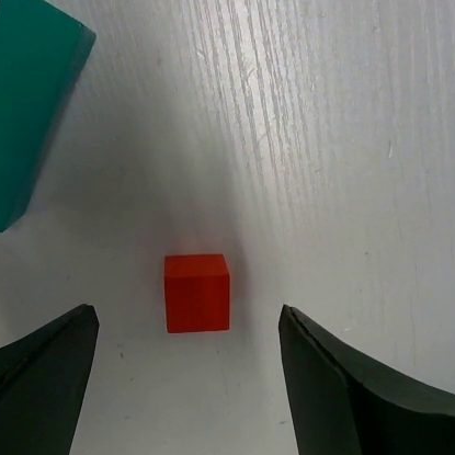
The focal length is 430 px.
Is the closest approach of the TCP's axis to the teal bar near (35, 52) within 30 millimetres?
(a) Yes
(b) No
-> b
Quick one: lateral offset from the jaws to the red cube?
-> right by 3 millimetres
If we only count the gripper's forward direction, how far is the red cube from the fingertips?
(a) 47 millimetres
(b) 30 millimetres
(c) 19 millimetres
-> c
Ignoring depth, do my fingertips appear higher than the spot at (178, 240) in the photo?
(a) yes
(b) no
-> b
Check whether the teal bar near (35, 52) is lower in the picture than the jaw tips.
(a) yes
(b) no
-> b
